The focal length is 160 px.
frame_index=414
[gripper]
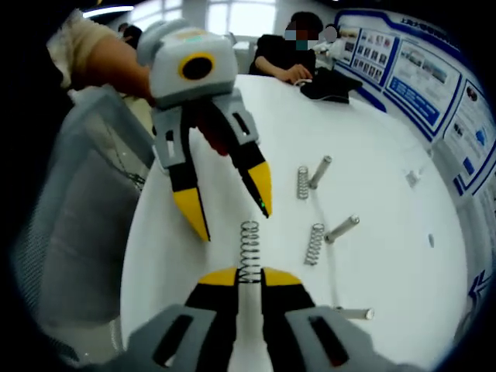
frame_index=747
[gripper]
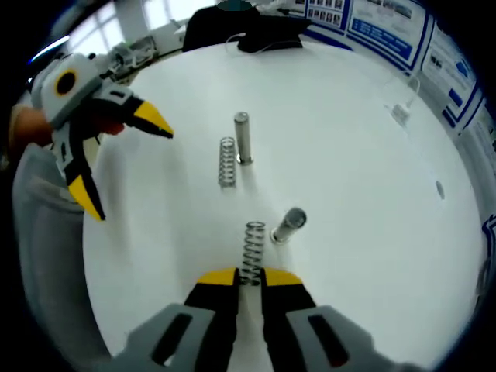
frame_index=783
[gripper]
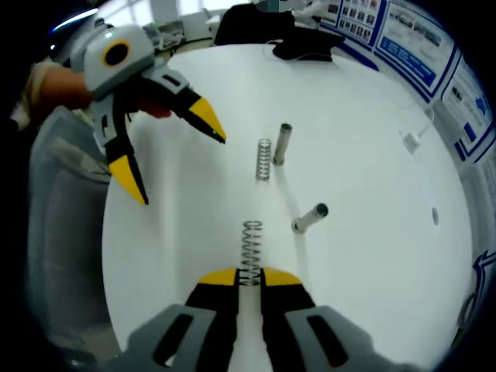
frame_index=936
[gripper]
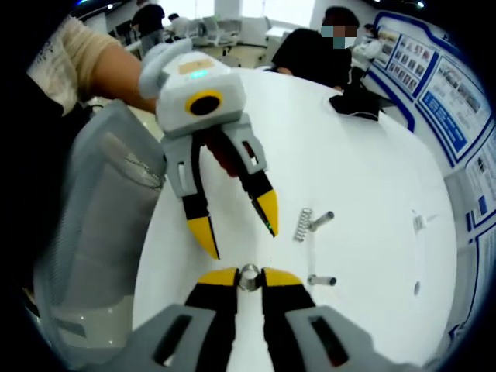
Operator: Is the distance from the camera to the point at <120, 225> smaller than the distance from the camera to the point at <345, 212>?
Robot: yes
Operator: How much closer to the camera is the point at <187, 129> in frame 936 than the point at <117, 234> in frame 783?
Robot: 2.1 centimetres
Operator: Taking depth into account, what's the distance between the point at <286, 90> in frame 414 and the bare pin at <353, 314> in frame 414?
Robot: 58.4 centimetres
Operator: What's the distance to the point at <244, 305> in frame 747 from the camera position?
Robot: 10.8 centimetres
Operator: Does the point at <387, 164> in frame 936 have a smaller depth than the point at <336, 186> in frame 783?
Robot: no
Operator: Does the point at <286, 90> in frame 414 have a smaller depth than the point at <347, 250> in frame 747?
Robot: no
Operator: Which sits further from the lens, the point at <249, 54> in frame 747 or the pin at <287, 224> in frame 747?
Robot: the point at <249, 54> in frame 747
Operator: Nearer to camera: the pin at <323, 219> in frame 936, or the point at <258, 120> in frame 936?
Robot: the pin at <323, 219> in frame 936
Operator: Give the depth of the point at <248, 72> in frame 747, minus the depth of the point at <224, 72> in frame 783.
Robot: -4.1 centimetres
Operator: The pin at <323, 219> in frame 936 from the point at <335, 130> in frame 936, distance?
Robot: 27.9 centimetres
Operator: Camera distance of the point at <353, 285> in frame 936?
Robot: 19.7 centimetres
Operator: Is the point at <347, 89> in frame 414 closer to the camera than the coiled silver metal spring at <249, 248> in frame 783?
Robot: no
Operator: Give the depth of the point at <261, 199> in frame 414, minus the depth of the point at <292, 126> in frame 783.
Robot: -8.3 centimetres
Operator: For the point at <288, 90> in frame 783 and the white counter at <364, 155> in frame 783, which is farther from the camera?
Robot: the point at <288, 90> in frame 783
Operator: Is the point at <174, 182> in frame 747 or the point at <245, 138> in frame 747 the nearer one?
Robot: the point at <245, 138> in frame 747
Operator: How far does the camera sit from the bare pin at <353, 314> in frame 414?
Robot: 10.3 centimetres
